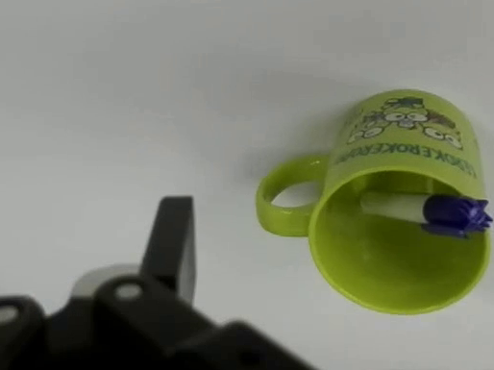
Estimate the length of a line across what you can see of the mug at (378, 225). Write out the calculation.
True size ~ 10.8 cm
Endpoints: (319, 272), (479, 147)
Size in the image = sqrt((479 - 319)**2 + (272 - 147)**2) = 203 px
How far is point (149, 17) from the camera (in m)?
0.421
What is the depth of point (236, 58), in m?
0.421
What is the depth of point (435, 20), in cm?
38.4
